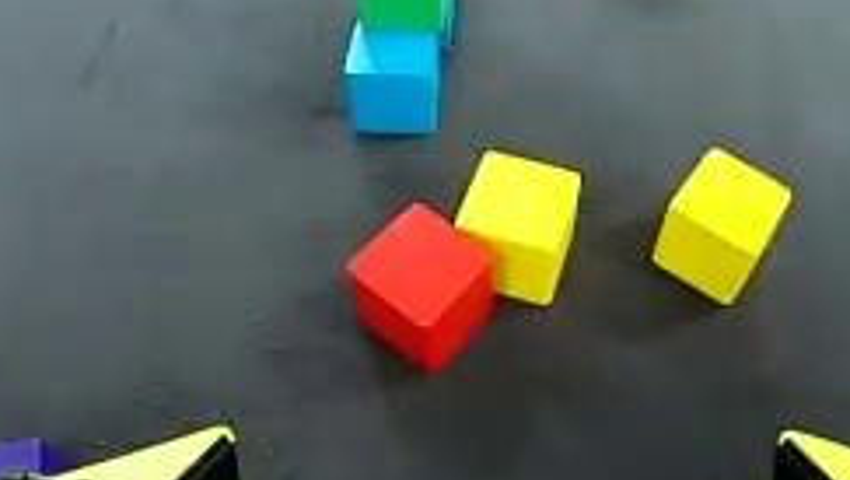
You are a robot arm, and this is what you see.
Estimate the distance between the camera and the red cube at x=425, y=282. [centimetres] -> 19.6 cm
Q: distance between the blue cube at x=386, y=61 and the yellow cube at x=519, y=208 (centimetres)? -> 7.6 cm
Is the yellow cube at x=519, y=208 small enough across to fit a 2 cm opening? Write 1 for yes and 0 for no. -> 0
